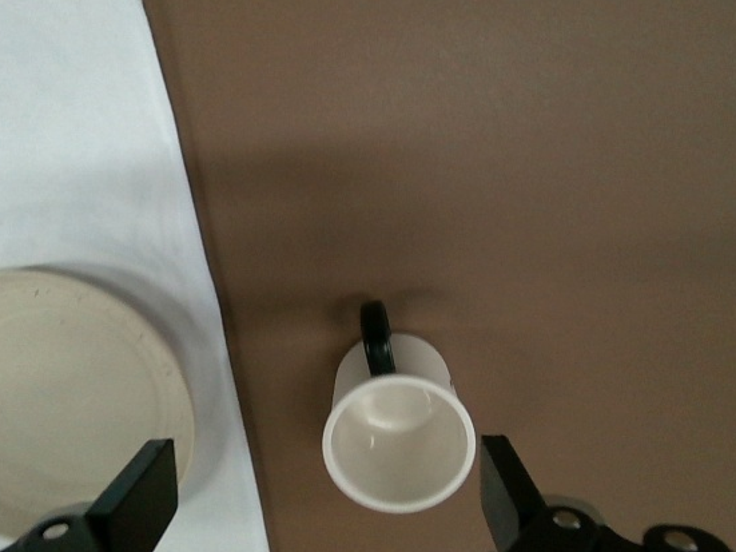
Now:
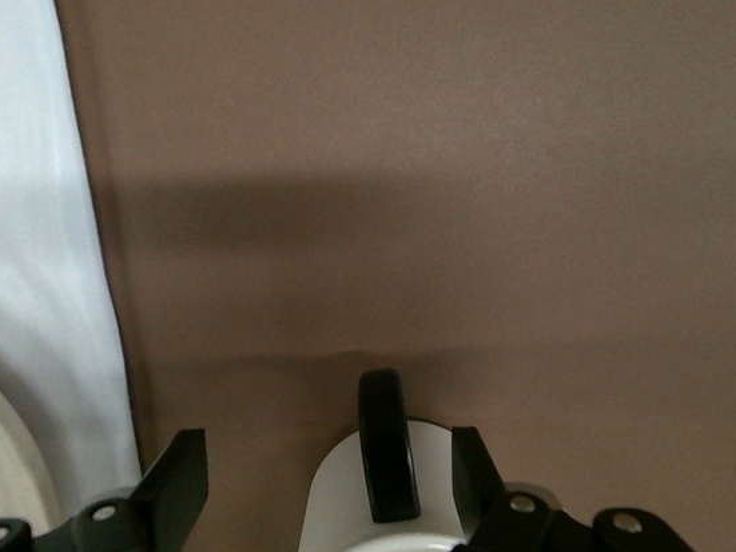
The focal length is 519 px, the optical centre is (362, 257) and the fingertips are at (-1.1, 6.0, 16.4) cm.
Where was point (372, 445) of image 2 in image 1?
[371, 336]
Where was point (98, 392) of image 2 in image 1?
[202, 317]
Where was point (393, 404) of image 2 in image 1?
[384, 316]
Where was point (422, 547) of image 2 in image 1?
[399, 382]
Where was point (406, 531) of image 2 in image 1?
[389, 375]
